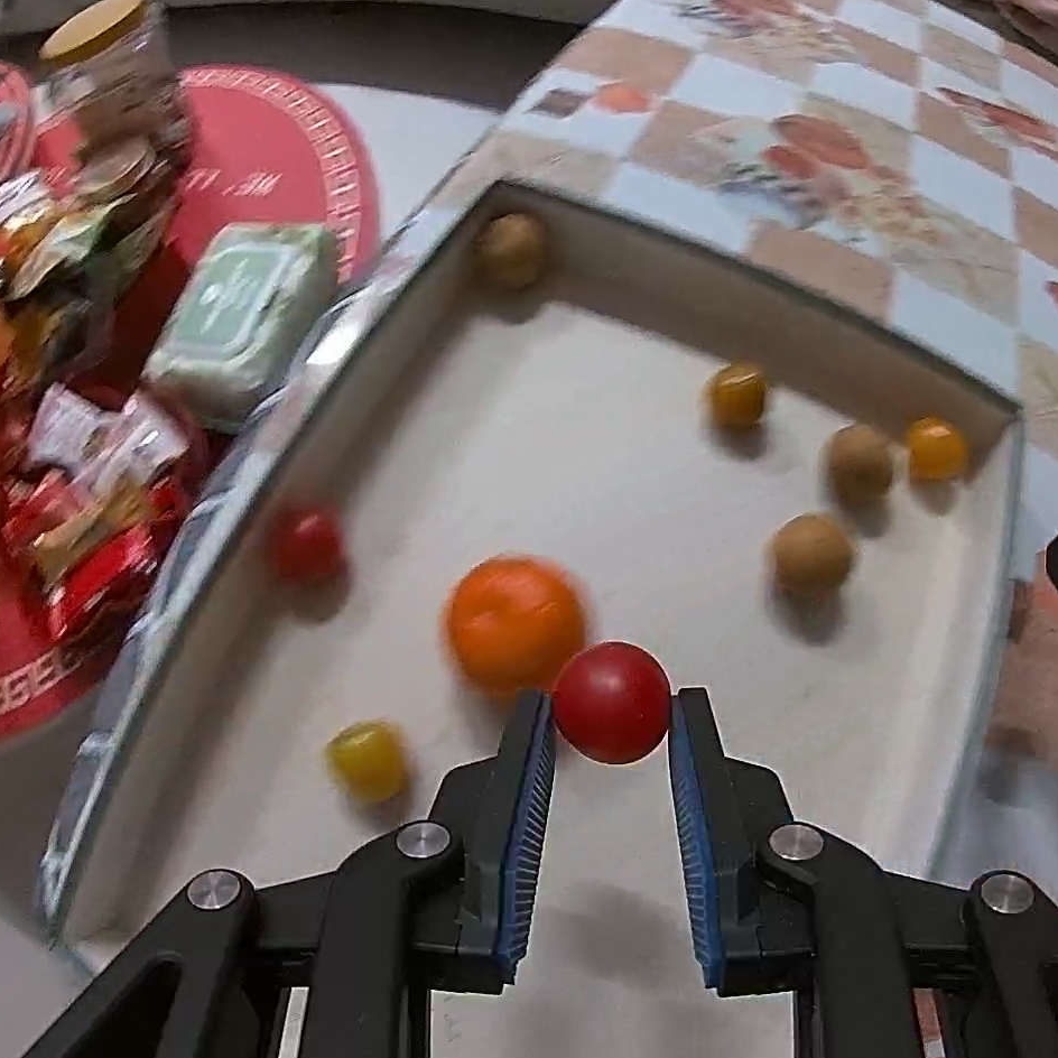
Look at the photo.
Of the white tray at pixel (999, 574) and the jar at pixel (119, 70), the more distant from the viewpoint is the jar.
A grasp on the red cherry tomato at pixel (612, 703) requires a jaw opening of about 2.1 cm.
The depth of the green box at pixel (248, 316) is 38.5 cm.
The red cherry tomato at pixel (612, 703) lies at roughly 11.1 cm from the camera.
